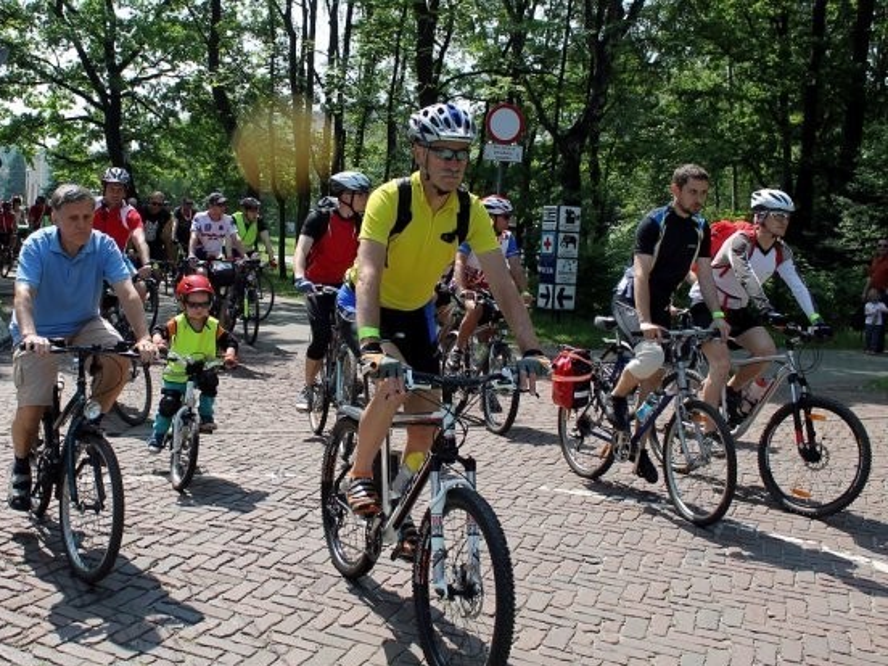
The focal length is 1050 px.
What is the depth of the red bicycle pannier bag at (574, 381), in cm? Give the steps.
Endpoints: (573, 347), (571, 409)
Physical span ≈ 39.5 cm
Span in the image = √((573 - 571)² + (409 - 347)²) = 62 px
Depth = focal length × physical span / span in the image = 1050 × 39.5 / 62 = 669.0 cm
